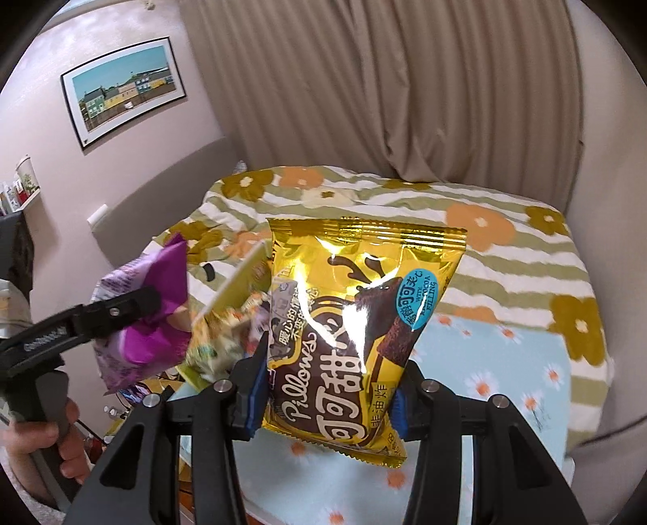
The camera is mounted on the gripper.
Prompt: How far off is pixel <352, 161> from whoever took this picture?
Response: 53.7 in

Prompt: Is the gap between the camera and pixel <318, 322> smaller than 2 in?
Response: no

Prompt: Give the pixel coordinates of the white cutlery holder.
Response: No white cutlery holder in view, so I can't say.

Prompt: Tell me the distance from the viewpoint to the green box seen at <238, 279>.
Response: 16.8 in

